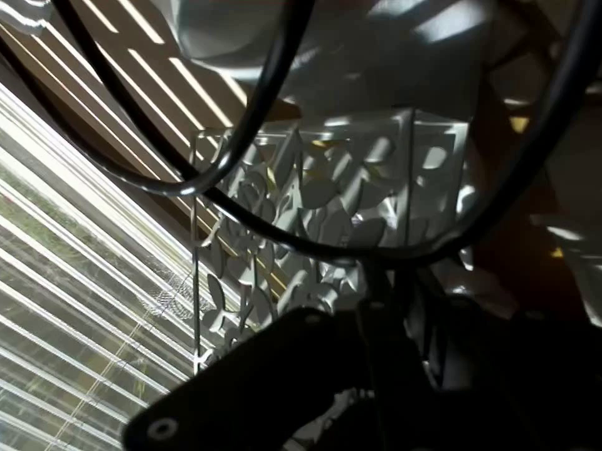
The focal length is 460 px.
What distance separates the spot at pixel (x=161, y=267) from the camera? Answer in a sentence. The spot at pixel (x=161, y=267) lies at roughly 0.496 m from the camera.
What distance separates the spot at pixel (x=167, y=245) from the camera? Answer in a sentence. The spot at pixel (x=167, y=245) lies at roughly 0.495 m from the camera.
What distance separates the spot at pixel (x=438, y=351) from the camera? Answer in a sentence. The spot at pixel (x=438, y=351) lies at roughly 0.132 m from the camera.
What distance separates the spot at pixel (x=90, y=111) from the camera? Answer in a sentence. The spot at pixel (x=90, y=111) lies at roughly 0.383 m from the camera.
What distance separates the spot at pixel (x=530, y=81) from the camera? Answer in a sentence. The spot at pixel (x=530, y=81) lies at roughly 0.164 m from the camera.
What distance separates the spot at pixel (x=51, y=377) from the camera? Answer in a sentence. The spot at pixel (x=51, y=377) lies at roughly 0.441 m from the camera.
